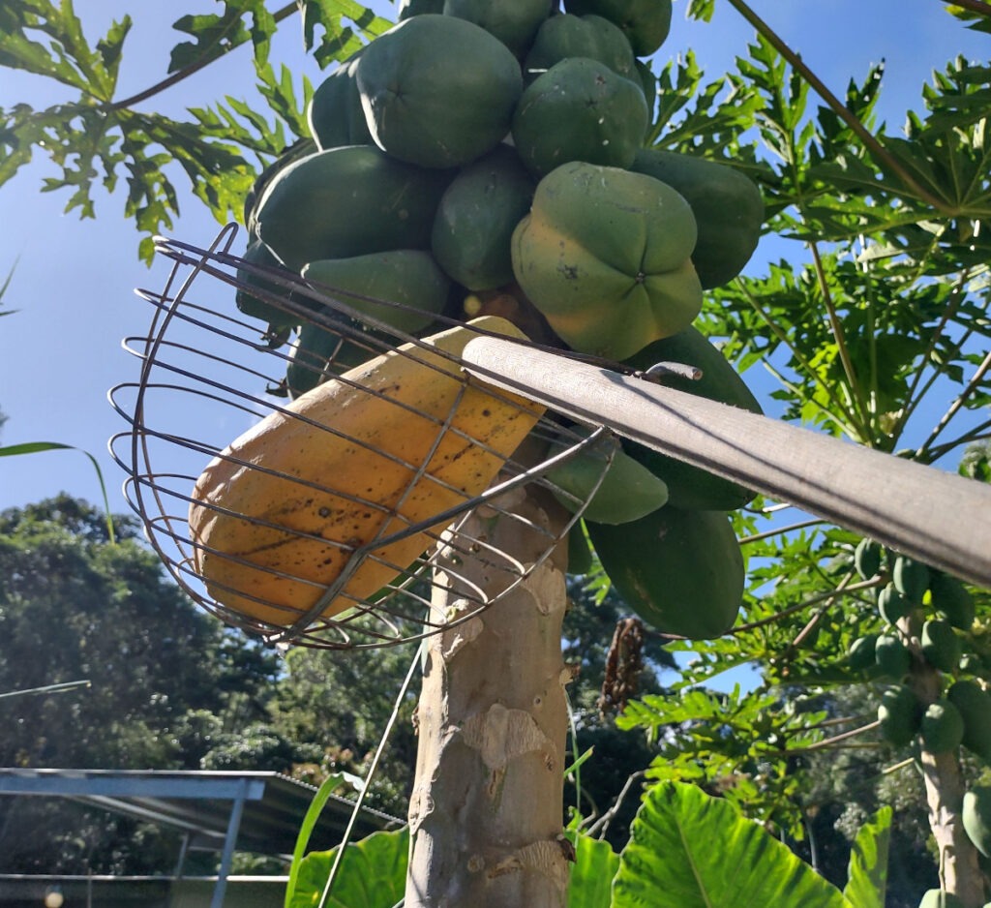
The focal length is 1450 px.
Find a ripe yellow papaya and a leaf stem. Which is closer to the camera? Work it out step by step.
Ripe yellow papaya: at (348, 480), depth ~ 116.4 cm
Leaf stem: at (840, 345), depth ~ 237.9 cm
Comparison: 116.4 < 237.9
Closer to the camera: ripe yellow papaya
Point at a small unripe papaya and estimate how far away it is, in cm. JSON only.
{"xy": [899, 714], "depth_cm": 236.0}
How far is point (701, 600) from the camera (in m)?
1.511
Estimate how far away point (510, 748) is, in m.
1.271
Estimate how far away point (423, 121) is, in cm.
142.8
